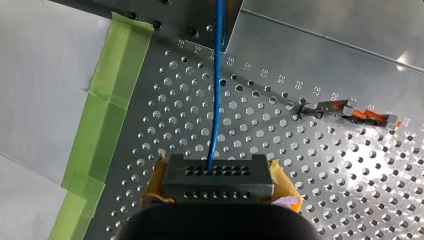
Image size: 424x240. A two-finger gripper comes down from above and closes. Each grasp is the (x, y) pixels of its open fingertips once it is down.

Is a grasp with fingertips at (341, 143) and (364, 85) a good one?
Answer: Yes

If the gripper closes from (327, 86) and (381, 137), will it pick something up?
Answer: Yes

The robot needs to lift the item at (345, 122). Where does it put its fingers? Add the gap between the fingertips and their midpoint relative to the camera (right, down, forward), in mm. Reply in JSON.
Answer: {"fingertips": [[342, 136], [361, 92]], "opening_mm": 31, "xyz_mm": [91, -9, 199]}

